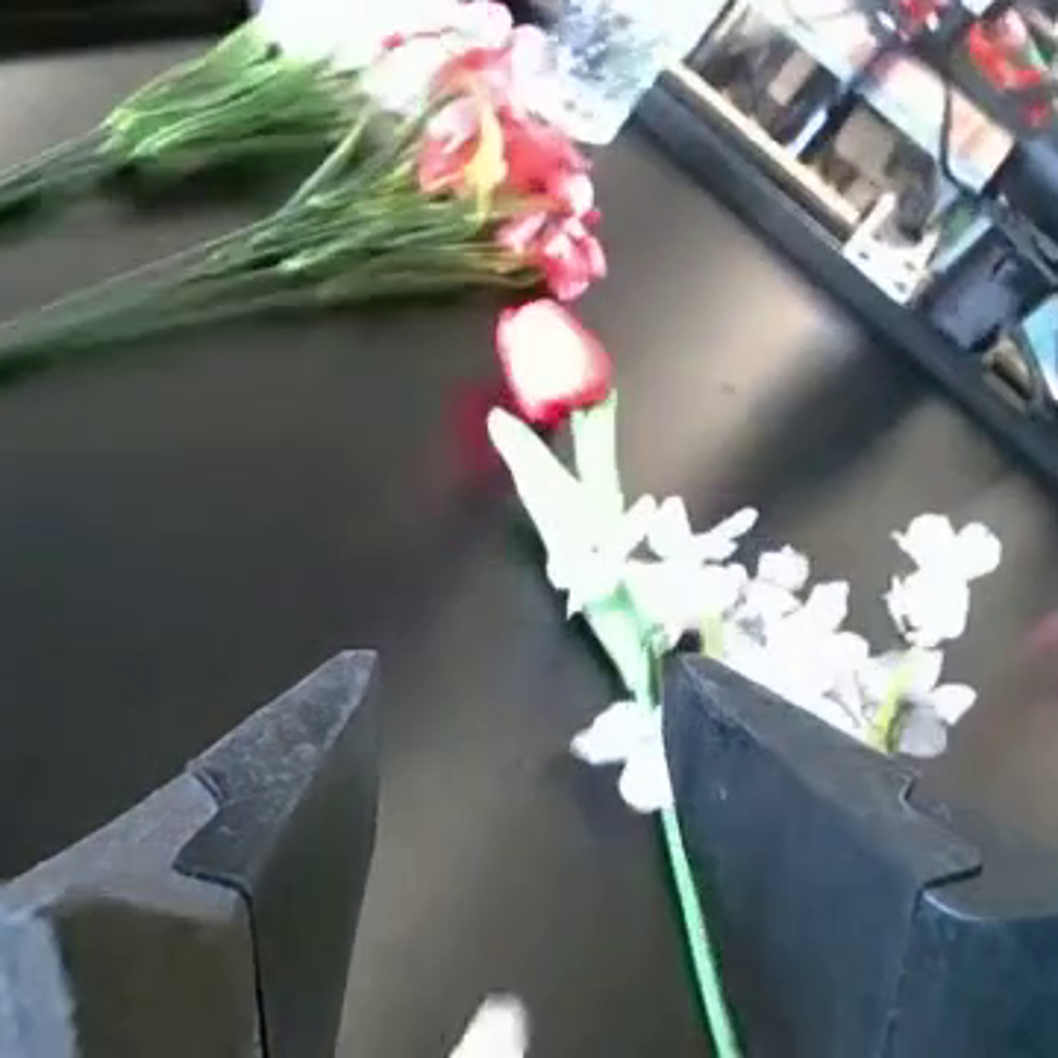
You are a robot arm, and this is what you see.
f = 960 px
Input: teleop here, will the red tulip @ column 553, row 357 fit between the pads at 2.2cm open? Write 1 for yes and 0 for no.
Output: 0
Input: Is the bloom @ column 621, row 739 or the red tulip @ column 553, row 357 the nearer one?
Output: bloom
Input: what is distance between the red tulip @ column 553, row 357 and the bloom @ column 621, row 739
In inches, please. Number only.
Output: 5.5
